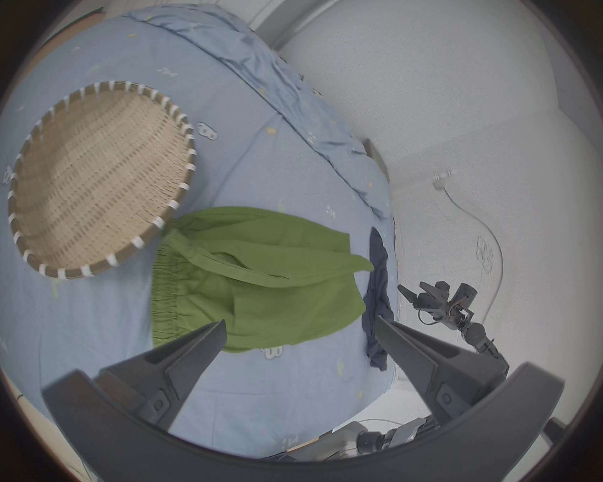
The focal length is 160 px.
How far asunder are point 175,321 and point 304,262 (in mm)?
240

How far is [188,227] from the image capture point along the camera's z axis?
0.203 meters

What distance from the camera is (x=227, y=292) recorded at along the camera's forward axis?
210mm

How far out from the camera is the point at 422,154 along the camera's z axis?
1.271 m

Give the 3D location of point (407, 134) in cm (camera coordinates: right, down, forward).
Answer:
(102.8, -103.1, 122.5)

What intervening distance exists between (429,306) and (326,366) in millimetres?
297

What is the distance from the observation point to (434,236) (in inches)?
34.48

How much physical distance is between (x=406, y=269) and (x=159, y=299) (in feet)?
3.793

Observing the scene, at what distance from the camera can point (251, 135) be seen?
34.3 centimetres

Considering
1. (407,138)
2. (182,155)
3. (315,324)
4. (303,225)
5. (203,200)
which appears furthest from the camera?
(407,138)

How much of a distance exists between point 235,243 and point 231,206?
0.267 ft

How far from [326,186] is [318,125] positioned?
0.790 feet

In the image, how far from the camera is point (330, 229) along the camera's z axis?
47.5 cm

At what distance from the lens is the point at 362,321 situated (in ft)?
1.671

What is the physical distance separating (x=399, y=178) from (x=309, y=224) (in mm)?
1456

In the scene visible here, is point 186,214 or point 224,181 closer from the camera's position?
point 186,214

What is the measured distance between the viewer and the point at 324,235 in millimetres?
445

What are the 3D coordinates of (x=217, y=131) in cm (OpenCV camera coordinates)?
(-17.7, -23.3, 28.1)

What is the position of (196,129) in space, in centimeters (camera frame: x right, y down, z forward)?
(-20.6, -22.1, 24.7)

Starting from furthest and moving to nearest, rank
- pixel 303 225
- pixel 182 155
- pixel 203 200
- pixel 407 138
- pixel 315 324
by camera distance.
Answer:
pixel 407 138 → pixel 303 225 → pixel 315 324 → pixel 203 200 → pixel 182 155

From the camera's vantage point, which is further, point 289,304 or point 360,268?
point 360,268

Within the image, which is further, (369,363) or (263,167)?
(369,363)

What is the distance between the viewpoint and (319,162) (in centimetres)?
53.9
